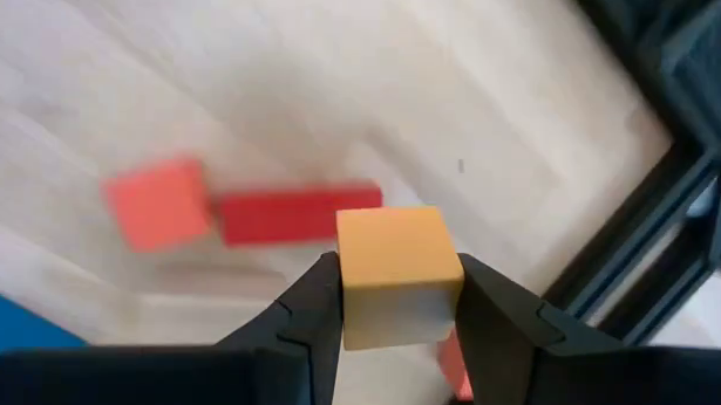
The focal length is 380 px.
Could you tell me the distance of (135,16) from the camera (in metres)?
0.157

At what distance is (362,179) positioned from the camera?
196 mm

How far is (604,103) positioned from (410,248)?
0.187m

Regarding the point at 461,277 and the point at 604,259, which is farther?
the point at 604,259

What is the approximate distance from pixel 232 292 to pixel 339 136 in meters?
0.096

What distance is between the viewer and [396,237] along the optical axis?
0.100 metres

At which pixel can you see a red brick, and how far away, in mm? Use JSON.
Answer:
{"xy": [298, 215], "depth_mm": 177}

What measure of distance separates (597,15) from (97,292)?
0.935ft

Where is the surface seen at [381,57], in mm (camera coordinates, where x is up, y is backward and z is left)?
(69, -183, -10)

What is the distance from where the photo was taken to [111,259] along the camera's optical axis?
0.178 meters

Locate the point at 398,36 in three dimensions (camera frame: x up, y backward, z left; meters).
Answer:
(0.079, -0.182, -0.018)

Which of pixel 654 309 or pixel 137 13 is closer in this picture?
pixel 137 13

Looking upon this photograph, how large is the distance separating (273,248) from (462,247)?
10.6 centimetres

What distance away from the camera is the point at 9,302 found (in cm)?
17.0

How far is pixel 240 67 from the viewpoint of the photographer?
17.0 centimetres

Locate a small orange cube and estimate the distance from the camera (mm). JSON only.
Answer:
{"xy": [395, 269], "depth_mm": 92}

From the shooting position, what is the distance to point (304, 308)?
72 mm

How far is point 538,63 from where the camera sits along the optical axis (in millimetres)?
201

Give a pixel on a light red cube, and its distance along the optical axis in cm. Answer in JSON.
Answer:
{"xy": [160, 201], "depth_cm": 15.0}

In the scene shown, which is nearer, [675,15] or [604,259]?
[675,15]
